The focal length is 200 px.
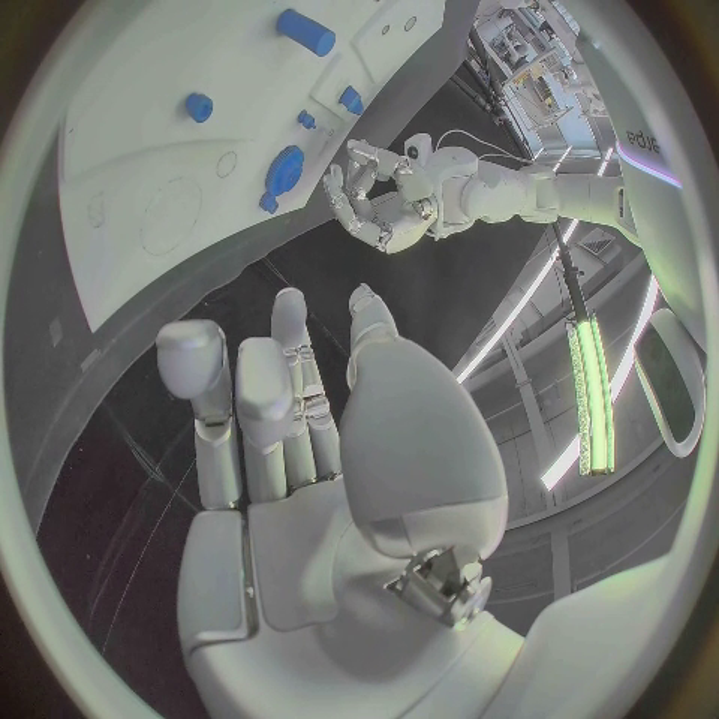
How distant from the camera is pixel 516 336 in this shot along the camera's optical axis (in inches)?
92.90

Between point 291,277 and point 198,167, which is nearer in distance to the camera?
point 198,167

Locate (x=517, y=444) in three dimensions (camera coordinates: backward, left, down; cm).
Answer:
(-192.0, -204.3, 85.3)

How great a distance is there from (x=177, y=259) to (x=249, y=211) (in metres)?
0.110

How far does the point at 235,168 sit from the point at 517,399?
2.879m

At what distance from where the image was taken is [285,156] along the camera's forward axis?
0.621 feet

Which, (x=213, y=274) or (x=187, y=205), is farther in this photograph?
(x=213, y=274)

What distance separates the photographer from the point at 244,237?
0.268 metres

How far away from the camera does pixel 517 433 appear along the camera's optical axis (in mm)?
1979

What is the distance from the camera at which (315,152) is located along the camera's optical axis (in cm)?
25.0

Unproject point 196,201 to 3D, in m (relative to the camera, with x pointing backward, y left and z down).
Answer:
(-0.131, 0.142, -0.115)

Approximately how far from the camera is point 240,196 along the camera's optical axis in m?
0.184

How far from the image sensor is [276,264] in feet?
2.909

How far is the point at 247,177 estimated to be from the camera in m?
0.171

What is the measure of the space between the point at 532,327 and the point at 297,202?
3.202 meters

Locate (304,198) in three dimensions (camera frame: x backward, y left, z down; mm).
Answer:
(-360, 98, -263)

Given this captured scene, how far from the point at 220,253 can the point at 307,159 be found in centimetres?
17.4

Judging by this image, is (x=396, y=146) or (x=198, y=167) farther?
(x=396, y=146)

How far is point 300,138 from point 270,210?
0.088 m

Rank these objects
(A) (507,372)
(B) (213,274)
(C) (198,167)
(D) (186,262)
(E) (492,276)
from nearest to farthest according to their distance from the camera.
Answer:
(C) (198,167) < (D) (186,262) < (B) (213,274) < (E) (492,276) < (A) (507,372)

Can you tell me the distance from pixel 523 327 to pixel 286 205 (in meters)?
3.267

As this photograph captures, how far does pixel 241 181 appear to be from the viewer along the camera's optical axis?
6.62 inches

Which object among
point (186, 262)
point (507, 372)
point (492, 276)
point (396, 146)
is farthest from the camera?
point (507, 372)
